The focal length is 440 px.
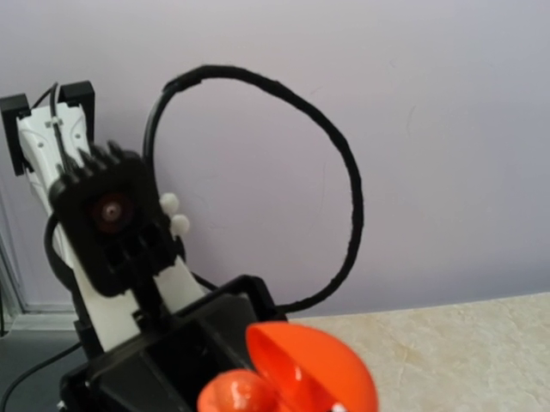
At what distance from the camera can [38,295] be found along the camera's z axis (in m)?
0.664

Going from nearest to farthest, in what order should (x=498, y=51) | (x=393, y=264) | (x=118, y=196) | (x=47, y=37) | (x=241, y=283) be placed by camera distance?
1. (x=118, y=196)
2. (x=241, y=283)
3. (x=47, y=37)
4. (x=498, y=51)
5. (x=393, y=264)

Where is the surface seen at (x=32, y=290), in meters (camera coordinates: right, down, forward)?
(-0.390, 0.138, 0.659)

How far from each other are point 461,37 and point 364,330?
1.411 ft

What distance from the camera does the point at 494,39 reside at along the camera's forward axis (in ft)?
1.737

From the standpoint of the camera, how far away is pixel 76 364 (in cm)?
56.4

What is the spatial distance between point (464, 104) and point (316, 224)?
272mm

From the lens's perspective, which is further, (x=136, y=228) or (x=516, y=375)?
(x=516, y=375)

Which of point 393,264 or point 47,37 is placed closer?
point 47,37

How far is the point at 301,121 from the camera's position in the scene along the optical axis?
568 mm

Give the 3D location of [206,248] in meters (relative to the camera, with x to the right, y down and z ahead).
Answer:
(-0.095, 0.063, 0.647)

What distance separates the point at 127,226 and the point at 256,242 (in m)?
0.500

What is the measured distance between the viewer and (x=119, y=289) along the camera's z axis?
15.3 centimetres

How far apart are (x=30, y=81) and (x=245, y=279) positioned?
480mm

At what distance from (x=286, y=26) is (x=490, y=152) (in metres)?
0.349

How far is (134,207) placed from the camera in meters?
0.150

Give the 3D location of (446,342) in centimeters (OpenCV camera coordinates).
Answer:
(25.3, 19.7, 59.1)

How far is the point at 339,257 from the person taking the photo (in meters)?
0.671

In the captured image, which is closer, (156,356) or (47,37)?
(156,356)

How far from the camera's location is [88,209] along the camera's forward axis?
140 millimetres

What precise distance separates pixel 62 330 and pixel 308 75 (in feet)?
1.702

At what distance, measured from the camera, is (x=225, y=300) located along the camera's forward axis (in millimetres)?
176

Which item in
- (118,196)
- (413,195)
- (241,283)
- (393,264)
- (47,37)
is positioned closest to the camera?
(118,196)
